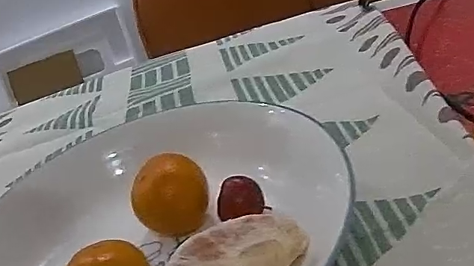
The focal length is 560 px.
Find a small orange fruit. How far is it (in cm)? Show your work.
Location: (170, 191)
Endpoints: (170, 153), (170, 235)
Size in pixels = 235 - 153 = 82 px
Physical size: about 4.1 cm
Distance = focal length * physical size / size in pixels = 560 * 4.1 / 82 = 28.0 cm
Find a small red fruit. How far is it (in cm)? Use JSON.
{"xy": [241, 198], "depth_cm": 26.6}
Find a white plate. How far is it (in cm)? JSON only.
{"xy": [75, 201], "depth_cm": 32.7}
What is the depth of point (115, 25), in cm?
172.1
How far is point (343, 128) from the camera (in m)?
0.324
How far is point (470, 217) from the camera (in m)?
0.217
